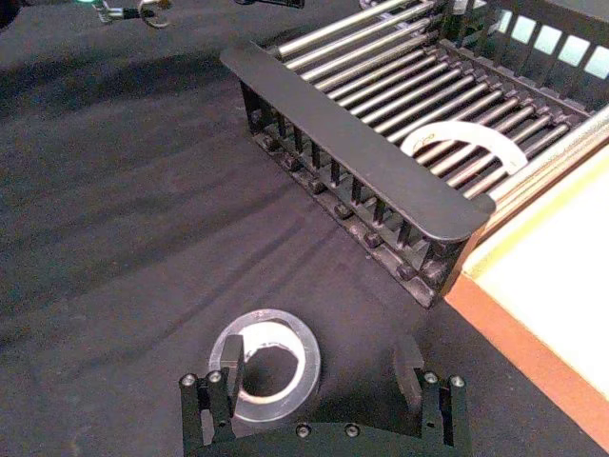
the spot at (496, 115) z distance from camera: 32.9cm.
farther from viewpoint the spot at (13, 191) vs the round grey-silver duct tape roll: The spot at (13, 191).
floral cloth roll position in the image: No floral cloth roll in view.
distance the spot at (65, 324) to the spot at (248, 143): 20.2cm.
